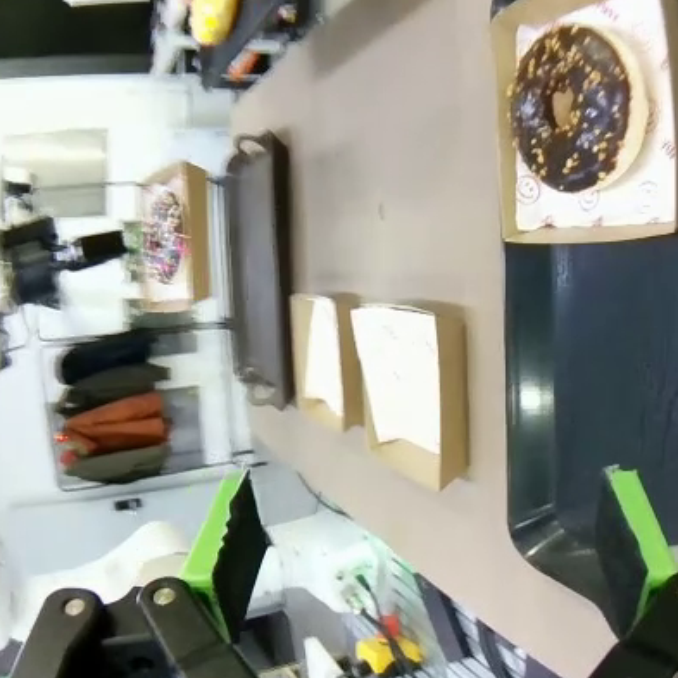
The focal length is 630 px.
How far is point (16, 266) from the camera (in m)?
0.589
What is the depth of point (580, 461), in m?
0.376
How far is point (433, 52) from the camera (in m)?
0.490
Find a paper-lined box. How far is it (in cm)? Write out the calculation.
Location: (409, 347)
Endpoints: (407, 308), (414, 480)
Apparent size = √((414 - 407)² + (480 - 308)²) = 172 px
Real size ≈ 15.2 cm
Distance from the camera = focal length × real size / apparent size = 630 × 15.2 / 172 = 55.7 cm
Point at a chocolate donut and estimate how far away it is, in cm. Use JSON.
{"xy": [575, 97], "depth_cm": 30.3}
